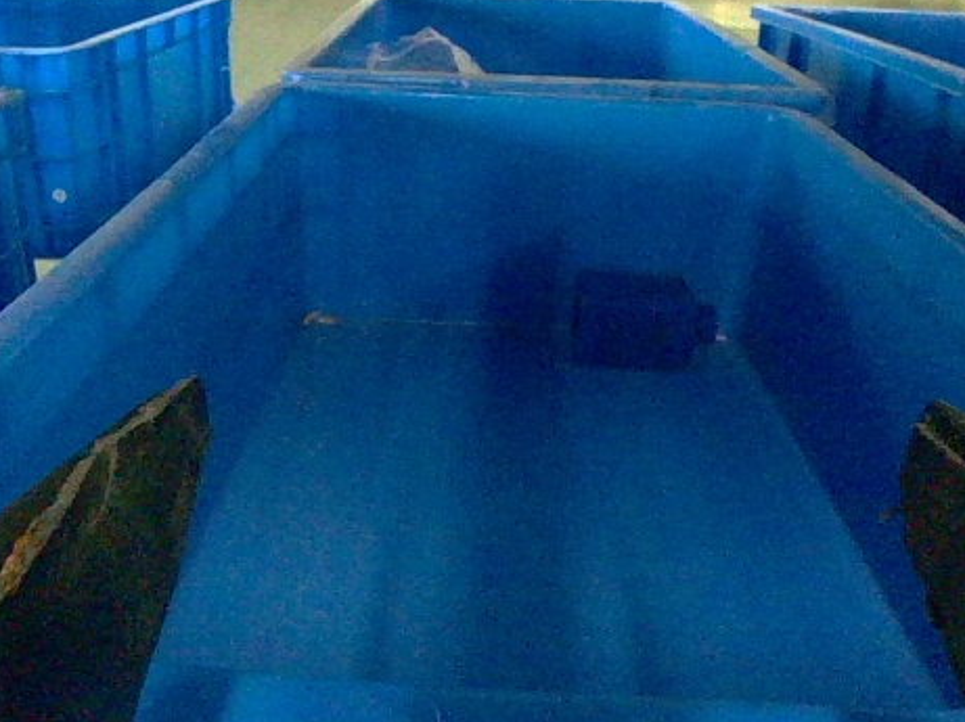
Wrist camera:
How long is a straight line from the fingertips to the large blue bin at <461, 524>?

About 31.6 cm.

